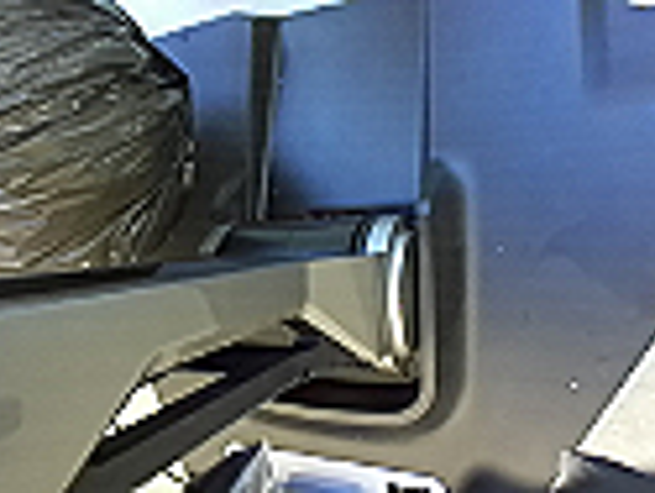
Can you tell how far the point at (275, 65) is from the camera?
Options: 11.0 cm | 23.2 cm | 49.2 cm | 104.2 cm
49.2 cm

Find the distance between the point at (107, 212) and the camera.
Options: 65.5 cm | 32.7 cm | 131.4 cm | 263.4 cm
32.7 cm

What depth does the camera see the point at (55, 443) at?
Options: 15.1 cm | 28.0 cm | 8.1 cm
15.1 cm

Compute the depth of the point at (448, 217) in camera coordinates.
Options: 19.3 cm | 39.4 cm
39.4 cm

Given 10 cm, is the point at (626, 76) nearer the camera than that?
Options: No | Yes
No

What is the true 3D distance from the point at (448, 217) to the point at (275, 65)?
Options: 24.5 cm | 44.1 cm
24.5 cm

